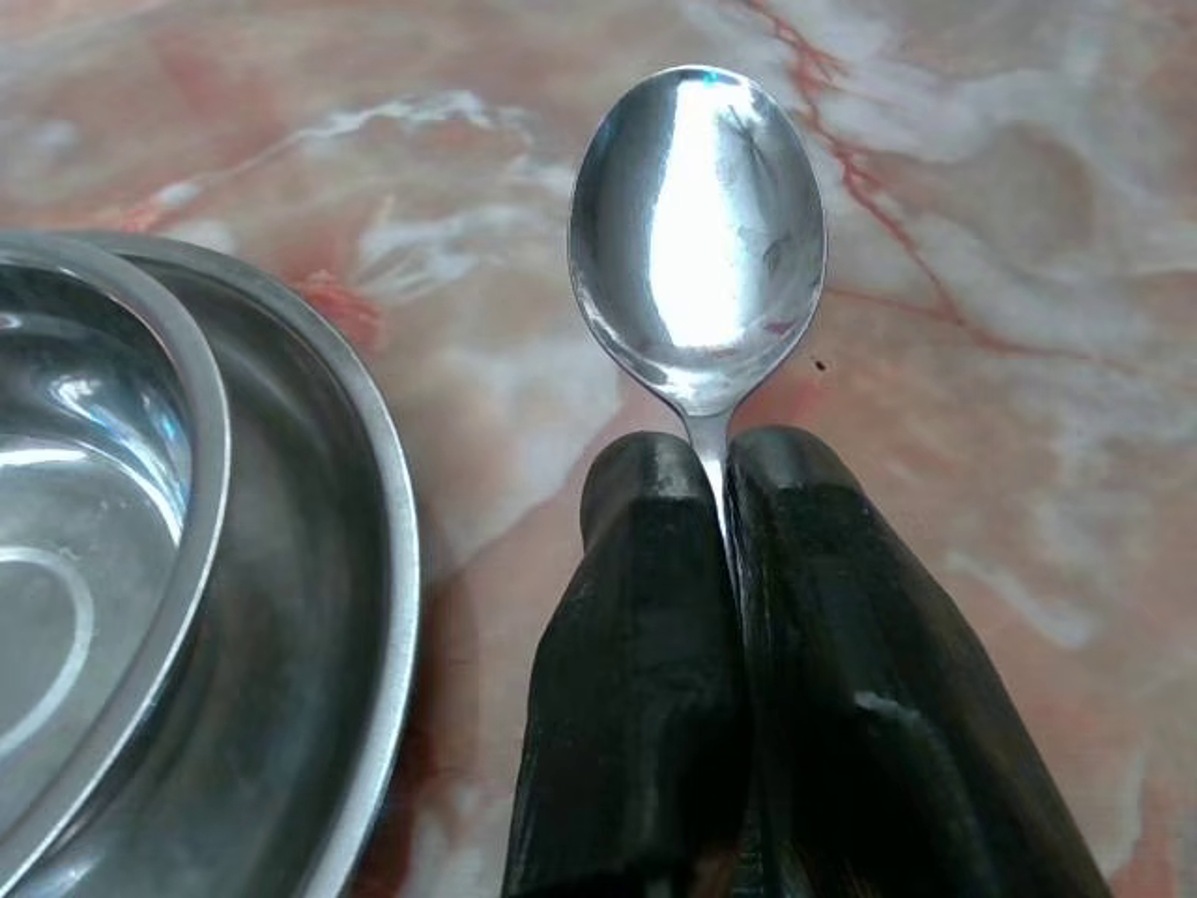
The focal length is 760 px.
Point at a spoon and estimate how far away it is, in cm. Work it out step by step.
Position in the image: (696, 216)
Endpoints: (571, 271), (798, 342)
Span in the image = sqrt((798 - 571)**2 + (342 - 271)**2) = 238 px
Real span ~ 3.8 cm
Depth = focal length * real span / span in the image = 760 * 3.8 / 238 = 12.1 cm
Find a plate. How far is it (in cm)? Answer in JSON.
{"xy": [251, 786], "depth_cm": 12.2}
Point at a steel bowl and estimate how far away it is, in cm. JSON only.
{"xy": [115, 412], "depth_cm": 15.3}
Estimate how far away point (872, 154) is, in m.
0.232
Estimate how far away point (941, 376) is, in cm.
18.4
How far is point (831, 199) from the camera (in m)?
0.221
